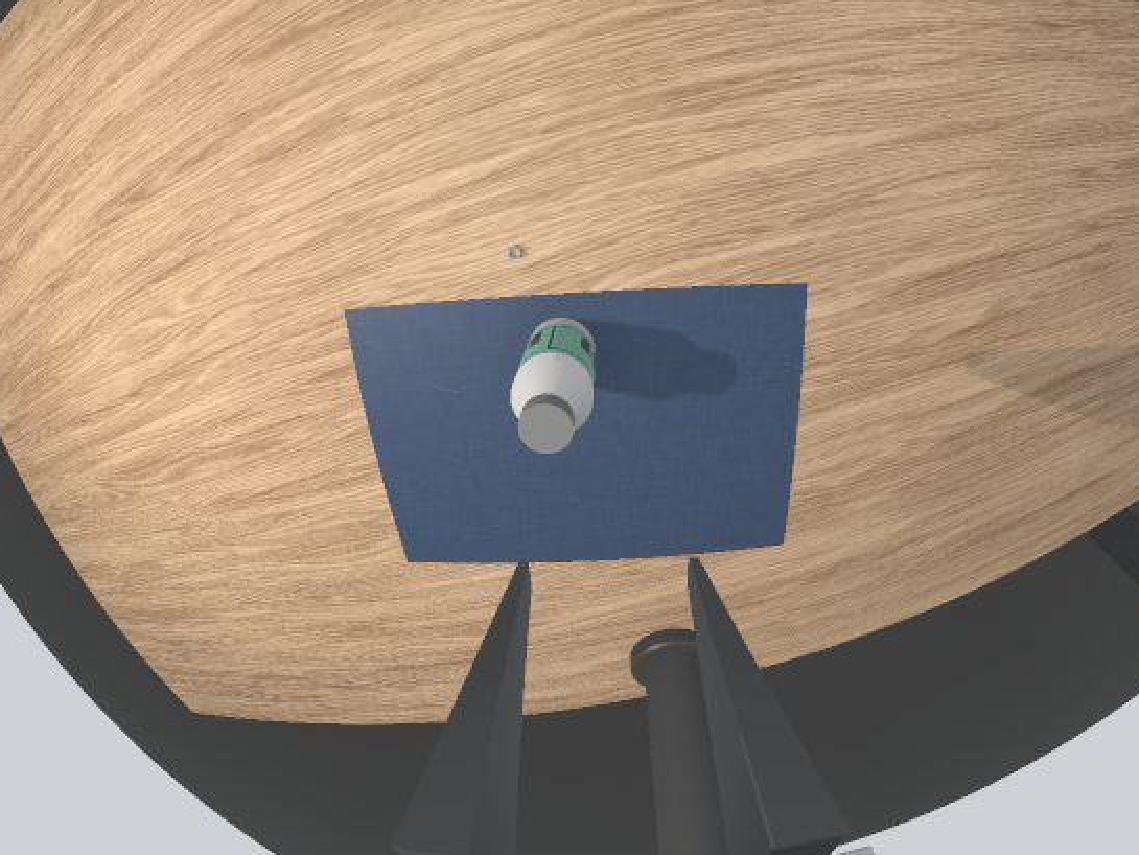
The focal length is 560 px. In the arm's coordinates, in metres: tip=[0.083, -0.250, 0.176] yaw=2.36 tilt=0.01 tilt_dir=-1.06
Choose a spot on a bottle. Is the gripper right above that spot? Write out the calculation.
Bottle: at (554, 385)
Where the gripper would land: (604, 315)
Gap right in the picture ≈ -0.028 m
Gap up in the picture ≈ -0.011 m
Picture right, in the arm's axes = (cos(yaw), sin(yaw)) = (cos(2.36), sin(2.36)) = (-0.710, 0.704)
Picture up, in the arm's axes = (-sin(yaw), cos(yaw)) = (-0.704, -0.710)
Move = gap right × picture right + gap up × picture up = -0.028 × (-0.710, 0.704) + (-0.011) × (-0.704, -0.710) = (0.028, -0.012) m
Goal = tip + move = (0.083, -0.250) + (0.028, -0.012) = (0.111, -0.262) m
Distance to move = √(0.028² + (-0.012)²) = 0.030 m
Lined up (within 0.02 m)? 0.030 ≥ 0.02, so no
